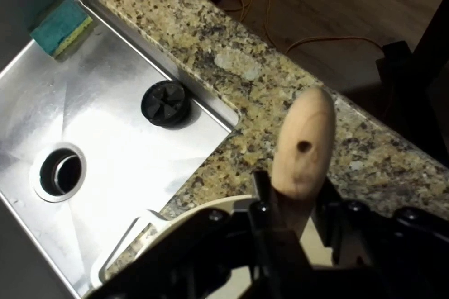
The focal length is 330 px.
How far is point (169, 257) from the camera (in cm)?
10.0
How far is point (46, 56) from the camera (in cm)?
67.1
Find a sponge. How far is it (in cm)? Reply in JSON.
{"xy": [58, 27], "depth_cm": 65.2}
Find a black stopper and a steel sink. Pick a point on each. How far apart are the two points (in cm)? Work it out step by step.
Black stopper: at (165, 103), depth ≈ 56.7 cm
Steel sink: at (121, 167), depth ≈ 59.3 cm
Offset across the image ≈ 13.9 cm
Depth offset = 59.3 − 56.7 = 2.6 cm
Distance = √(offset across the image² + depth offset²) = √(13.9² + 2.6²) = 14.1 cm
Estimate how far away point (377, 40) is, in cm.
123.2
